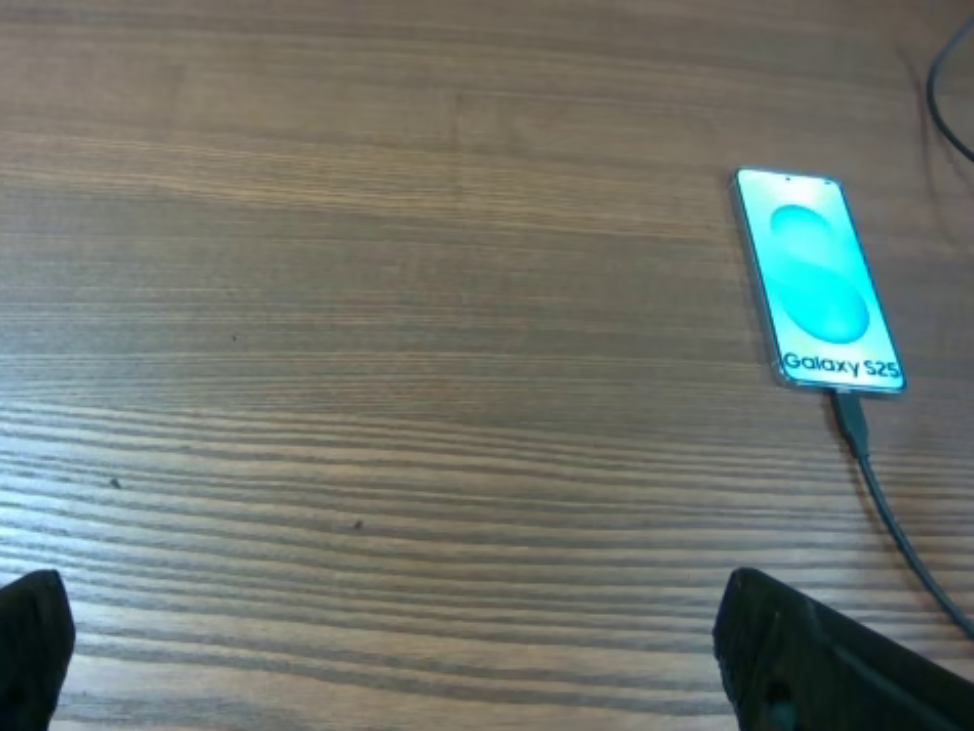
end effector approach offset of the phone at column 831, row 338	25.7 cm
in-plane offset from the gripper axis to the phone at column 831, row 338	23.4 cm right and 6.9 cm down
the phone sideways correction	23.4 cm right
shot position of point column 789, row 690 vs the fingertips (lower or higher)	lower
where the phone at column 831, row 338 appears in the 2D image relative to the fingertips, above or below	above
